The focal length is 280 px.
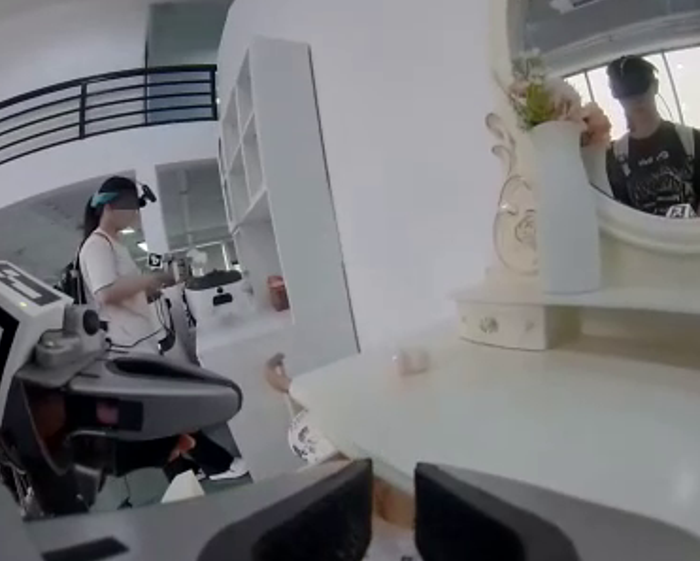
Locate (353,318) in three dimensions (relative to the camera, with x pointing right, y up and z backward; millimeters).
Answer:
(13, -156, -1185)

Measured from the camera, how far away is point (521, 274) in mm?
470

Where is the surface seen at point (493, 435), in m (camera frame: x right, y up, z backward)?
(0.131, -0.143, -0.217)

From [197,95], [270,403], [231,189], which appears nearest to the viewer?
[270,403]

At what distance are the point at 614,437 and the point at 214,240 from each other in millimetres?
4263

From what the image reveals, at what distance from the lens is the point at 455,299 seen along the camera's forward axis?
0.48 meters

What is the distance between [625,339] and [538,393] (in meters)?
0.23

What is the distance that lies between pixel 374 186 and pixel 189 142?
120.43 inches

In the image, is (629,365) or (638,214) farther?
(638,214)

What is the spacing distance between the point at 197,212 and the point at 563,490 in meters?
4.40

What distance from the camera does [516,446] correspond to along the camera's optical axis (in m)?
0.19

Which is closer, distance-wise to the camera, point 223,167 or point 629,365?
point 629,365

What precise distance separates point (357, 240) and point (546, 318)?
0.76 meters

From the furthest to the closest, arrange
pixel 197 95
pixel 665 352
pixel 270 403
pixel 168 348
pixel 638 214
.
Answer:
pixel 197 95, pixel 168 348, pixel 270 403, pixel 638 214, pixel 665 352

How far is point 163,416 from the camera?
14.6 centimetres

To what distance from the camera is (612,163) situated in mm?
323

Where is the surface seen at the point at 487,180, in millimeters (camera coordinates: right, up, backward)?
(272, 212, -531)

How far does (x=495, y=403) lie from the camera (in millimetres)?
268

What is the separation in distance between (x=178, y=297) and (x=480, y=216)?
2835 mm

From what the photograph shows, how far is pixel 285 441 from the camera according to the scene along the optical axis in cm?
101.6

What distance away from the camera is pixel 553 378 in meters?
0.28

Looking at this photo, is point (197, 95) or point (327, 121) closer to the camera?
point (327, 121)

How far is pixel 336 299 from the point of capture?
3.791 feet
